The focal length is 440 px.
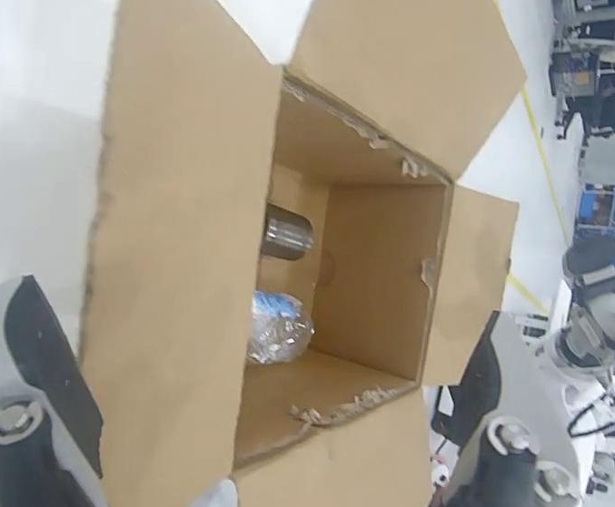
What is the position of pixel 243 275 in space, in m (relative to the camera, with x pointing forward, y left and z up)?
(0.234, 0.034, -0.012)

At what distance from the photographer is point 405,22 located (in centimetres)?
29.3

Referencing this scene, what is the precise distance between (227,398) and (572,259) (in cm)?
46.5

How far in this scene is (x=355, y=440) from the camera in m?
0.352

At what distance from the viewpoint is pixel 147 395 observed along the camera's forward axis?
0.176 m

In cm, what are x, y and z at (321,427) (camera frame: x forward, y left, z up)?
(33.0, -1.1, -13.6)

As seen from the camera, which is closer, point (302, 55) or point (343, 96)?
point (302, 55)

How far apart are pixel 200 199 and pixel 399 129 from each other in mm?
210

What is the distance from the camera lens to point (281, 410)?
0.356m

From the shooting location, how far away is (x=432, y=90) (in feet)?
1.171

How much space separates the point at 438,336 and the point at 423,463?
0.142 metres

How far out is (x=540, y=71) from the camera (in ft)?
14.337

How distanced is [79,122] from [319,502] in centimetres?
33.2

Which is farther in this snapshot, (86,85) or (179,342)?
(86,85)

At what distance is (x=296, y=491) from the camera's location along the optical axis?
28.9 centimetres

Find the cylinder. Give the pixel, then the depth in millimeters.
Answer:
[289,233], 443 millimeters

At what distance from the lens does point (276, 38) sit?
18.83 inches

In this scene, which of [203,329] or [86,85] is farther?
[86,85]
